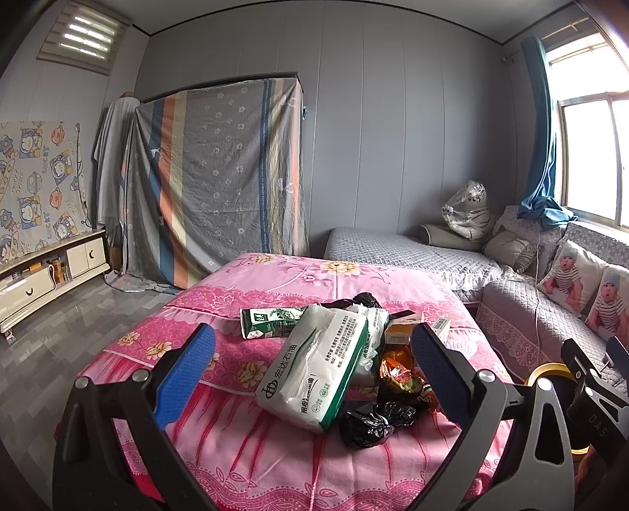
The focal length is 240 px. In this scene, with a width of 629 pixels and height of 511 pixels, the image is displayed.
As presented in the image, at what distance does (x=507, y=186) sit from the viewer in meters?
1.858

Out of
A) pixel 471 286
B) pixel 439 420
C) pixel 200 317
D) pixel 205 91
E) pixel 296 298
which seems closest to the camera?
pixel 439 420

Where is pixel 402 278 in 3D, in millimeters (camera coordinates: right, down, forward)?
(269, 71, 708)

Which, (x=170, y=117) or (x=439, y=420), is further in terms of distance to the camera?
(x=170, y=117)

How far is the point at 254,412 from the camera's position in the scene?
248 mm

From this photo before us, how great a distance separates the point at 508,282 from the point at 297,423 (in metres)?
1.443

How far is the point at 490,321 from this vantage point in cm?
100.5

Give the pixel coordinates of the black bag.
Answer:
(372, 423)

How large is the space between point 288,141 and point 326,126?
618mm

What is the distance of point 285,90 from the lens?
4.509 ft

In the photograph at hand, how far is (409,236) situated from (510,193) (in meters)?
1.331

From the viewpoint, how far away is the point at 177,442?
182 mm

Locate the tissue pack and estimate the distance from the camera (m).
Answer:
(315, 372), 0.241 m

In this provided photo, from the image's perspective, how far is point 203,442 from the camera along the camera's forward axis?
0.190m

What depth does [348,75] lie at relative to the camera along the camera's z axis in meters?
1.738

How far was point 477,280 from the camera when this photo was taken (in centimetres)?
116.7

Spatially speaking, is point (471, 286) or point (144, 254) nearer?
point (471, 286)

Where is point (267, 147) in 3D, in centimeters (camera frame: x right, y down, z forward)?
(-32.1, -72.7, 149.9)

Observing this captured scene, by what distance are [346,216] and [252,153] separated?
0.993 meters

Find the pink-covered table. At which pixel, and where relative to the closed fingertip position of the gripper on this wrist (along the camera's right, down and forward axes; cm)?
[275,460], offset (-4.1, 18.1, 5.3)
